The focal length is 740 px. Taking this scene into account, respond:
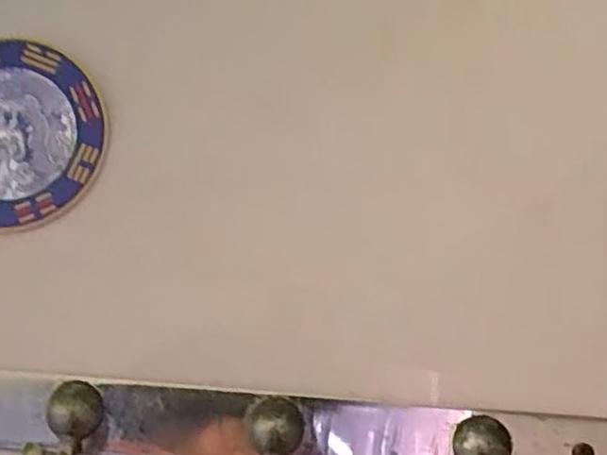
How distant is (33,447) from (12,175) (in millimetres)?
112

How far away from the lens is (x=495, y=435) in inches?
10.41

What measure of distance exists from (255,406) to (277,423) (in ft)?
0.035

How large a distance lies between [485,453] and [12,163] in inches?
8.23

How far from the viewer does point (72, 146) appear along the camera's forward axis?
291 mm

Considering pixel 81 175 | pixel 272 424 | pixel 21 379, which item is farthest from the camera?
pixel 21 379

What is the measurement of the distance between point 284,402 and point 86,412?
73 mm

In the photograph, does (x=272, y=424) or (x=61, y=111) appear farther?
(x=61, y=111)

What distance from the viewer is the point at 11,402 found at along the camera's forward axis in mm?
362

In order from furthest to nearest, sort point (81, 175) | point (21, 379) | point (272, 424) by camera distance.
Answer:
point (21, 379) → point (81, 175) → point (272, 424)

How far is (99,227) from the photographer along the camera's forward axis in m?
0.300

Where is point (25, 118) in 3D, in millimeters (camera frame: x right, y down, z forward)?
(-111, -43, 291)

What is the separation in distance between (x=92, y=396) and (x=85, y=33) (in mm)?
145

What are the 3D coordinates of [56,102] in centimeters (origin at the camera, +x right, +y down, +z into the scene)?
(-9.9, -5.0, 29.2)

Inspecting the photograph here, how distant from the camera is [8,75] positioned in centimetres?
29.2

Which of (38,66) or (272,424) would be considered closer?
(272,424)

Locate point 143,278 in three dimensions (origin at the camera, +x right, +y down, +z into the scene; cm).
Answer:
(-7.3, 2.3, 33.3)

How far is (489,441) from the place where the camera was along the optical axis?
0.261 metres

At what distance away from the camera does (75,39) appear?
297mm

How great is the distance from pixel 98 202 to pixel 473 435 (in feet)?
0.545

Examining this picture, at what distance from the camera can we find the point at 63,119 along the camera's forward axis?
0.955ft

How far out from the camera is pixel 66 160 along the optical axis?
289 mm

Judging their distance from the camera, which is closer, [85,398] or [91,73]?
[85,398]
